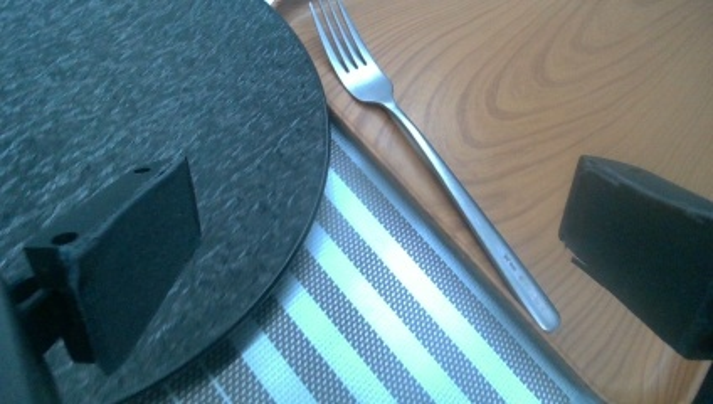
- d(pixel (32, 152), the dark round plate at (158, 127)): 4.7 cm
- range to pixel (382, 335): 15.0 cm
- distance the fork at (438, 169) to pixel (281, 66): 8.8 cm
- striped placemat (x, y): (370, 335)
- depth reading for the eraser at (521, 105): Not visible
